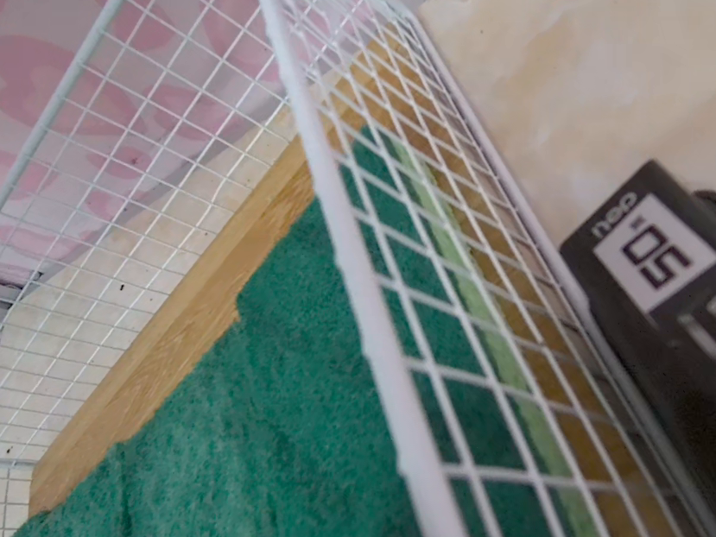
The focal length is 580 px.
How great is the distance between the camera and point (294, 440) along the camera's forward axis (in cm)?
15.2

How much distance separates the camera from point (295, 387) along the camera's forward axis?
15.6cm

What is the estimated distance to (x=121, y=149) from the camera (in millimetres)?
382

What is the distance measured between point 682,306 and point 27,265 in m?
0.54

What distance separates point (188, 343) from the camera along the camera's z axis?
25.4 cm

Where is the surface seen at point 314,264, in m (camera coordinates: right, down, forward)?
(-0.010, -0.001, 0.165)

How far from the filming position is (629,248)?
9.2cm

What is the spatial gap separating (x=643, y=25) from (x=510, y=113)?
0.141ft

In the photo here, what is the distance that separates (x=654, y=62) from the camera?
0.458ft

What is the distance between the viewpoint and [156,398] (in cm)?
26.0

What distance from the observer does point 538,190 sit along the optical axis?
0.15 meters

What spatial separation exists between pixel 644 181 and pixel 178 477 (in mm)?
157

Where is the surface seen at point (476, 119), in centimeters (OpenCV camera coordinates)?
(3.8, -4.3, 17.7)

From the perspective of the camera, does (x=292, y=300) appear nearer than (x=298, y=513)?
No

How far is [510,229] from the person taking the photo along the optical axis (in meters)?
0.14

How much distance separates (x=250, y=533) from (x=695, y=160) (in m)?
0.14

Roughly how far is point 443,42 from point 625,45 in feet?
0.24

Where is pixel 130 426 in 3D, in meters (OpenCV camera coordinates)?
(-0.093, 0.064, 0.268)

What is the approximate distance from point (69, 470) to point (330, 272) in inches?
8.31
